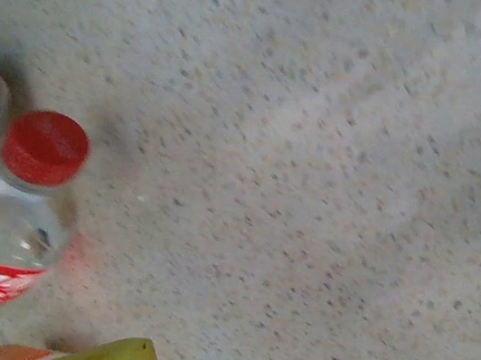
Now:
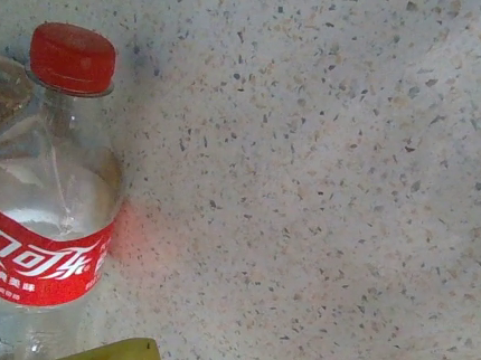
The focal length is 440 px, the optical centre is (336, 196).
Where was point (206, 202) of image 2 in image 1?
[171, 201]
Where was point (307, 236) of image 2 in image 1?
[267, 221]
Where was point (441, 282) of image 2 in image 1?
[397, 248]
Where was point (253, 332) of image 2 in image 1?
[230, 324]
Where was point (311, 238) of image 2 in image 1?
[272, 222]
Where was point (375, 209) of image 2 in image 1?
[327, 185]
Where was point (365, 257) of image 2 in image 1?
[324, 234]
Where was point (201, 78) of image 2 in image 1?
[151, 79]
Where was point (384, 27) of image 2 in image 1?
[313, 6]
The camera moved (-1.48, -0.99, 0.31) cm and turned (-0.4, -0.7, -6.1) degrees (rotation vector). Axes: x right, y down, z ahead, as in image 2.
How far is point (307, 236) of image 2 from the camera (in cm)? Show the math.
Same point in image 1: (267, 221)
Lens distortion: small
With the camera's turn undone = (267, 221) rotated by (0.4, 0.7, 6.1) degrees = (270, 211)
Shift in x = 270 - 307 = -37 px
Pixels from centre = 270 - 336 = -66 px
Depth = (focal length × move right - pixels from centre × move ahead) / shift = (440 × (-1.48) - (-66) × 0.31) / (-37) = (-651.2 - (-20.46)) / (-37) = -630.74 / (-37) = 17.0 cm
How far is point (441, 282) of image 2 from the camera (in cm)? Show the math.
Same point in image 1: (397, 248)
Lens distortion: small
With the camera's turn undone = (397, 248) rotated by (0.4, 0.7, 6.1) degrees = (397, 251)
Shift in x = 397 - 441 = -44 px
Pixels from centre = 397 - 336 = 61 px
Depth = (focal length × move right - pixels from centre × move ahead) / shift = (440 × (-1.48) - 61 × 0.31) / (-44) = (-651.2 - 18.91) / (-44) = -670.11 / (-44) = 15.2 cm
